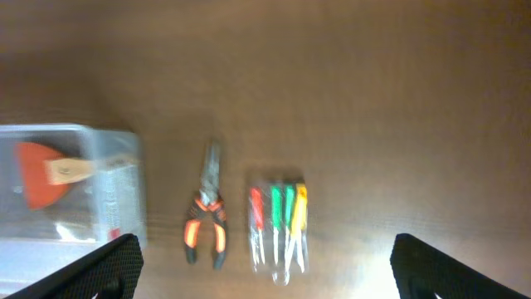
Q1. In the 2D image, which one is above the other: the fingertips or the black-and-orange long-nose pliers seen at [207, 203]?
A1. the black-and-orange long-nose pliers seen at [207, 203]

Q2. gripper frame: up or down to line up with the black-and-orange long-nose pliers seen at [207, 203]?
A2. down

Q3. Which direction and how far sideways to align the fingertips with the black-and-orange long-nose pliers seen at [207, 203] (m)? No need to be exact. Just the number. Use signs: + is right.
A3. -0.07

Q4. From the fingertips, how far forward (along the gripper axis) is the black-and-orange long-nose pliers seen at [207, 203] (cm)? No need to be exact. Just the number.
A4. 22

